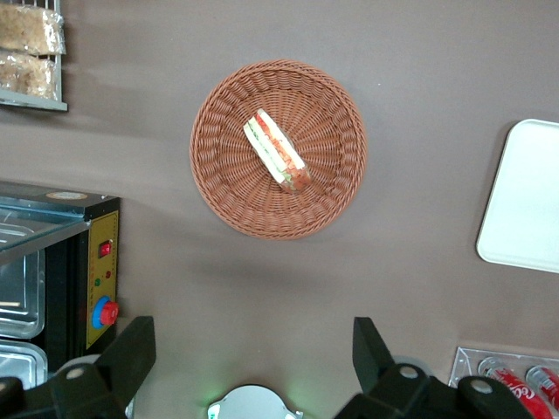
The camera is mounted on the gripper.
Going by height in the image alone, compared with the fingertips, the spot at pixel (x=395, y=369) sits lower.
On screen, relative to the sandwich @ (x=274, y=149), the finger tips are lower.
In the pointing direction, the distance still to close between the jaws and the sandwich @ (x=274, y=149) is 37.7 cm.
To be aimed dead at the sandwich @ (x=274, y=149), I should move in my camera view up.
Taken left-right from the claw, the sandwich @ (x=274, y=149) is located 0.3 cm right.
